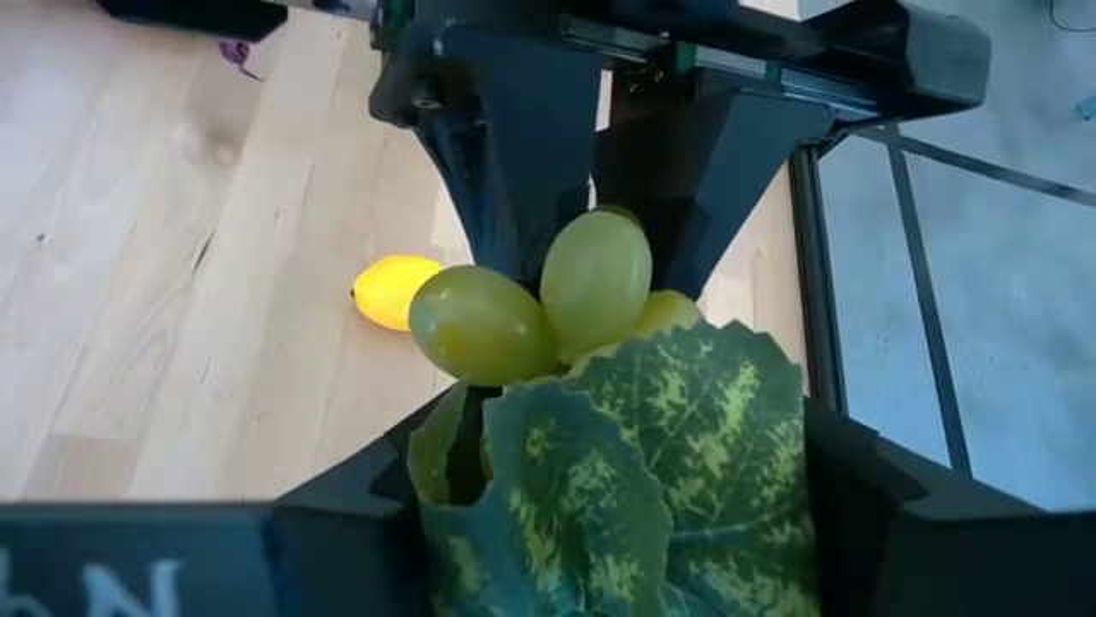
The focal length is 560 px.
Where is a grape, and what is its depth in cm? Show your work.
Pixel: (589, 281)
Edge pixels: (540, 300), (652, 263)
Apparent span = √((652 − 540)² + (300 − 263)²) = 118 px
Real span ≈ 2.1 cm
Depth = focal length × real span / apparent span = 560 × 2.1 / 118 = 10.0 cm
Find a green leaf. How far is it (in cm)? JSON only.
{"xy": [634, 448], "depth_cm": 6.9}
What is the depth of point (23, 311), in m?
0.320
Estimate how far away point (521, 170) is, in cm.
9.7
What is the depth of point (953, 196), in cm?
194.9
